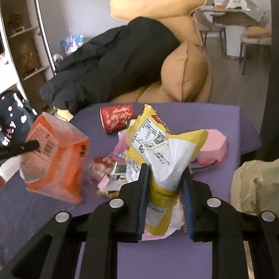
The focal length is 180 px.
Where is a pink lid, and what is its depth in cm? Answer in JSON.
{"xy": [212, 149], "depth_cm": 28.9}
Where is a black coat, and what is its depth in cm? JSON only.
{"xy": [116, 59], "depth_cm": 69.3}
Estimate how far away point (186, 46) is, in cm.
73.2
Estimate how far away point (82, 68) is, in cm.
73.1
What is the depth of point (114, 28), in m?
0.832
